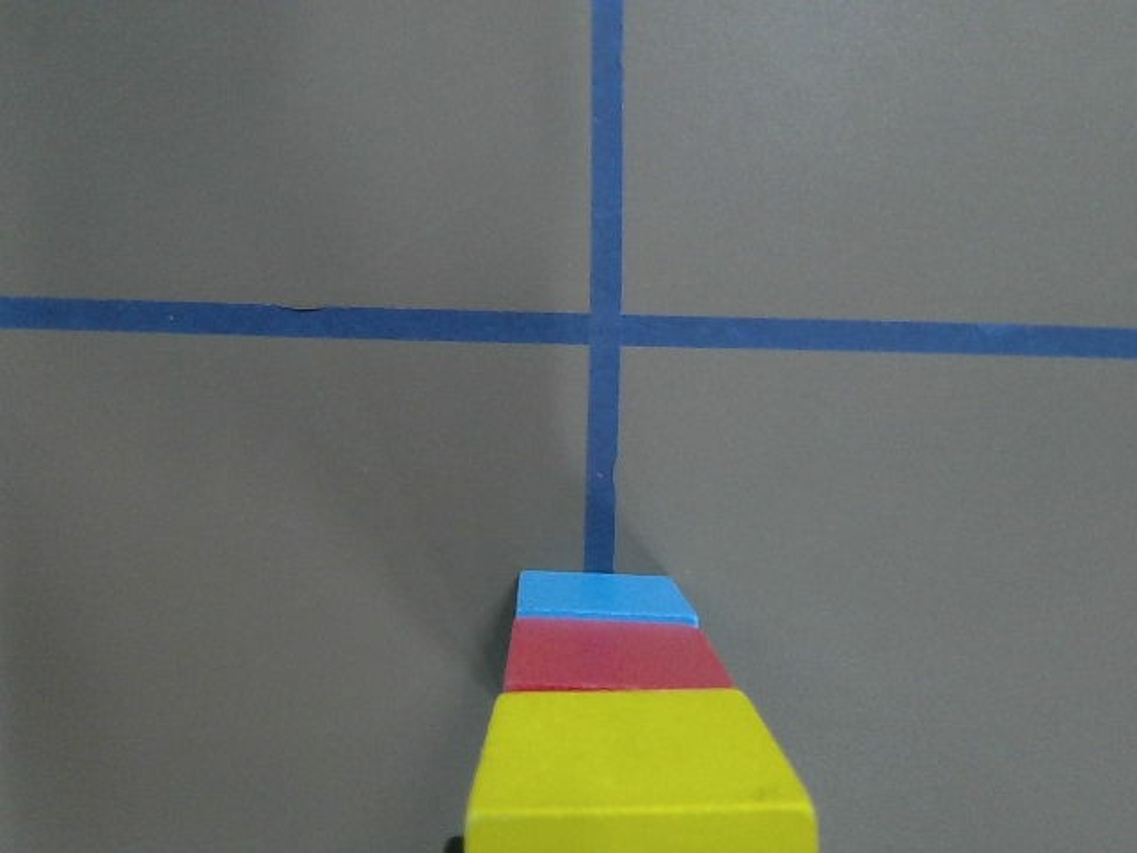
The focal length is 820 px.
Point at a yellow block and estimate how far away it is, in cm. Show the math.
Position in the image: (652, 772)
Edge pixels: (478, 771), (793, 771)
Size in pixels = 793 - 478 = 315 px
True size: about 5.1 cm
Distance = focal length * true size / size in pixels = 820 * 5.1 / 315 = 13.3 cm
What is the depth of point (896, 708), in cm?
27.3
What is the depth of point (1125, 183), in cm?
26.6
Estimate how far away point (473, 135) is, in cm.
26.0
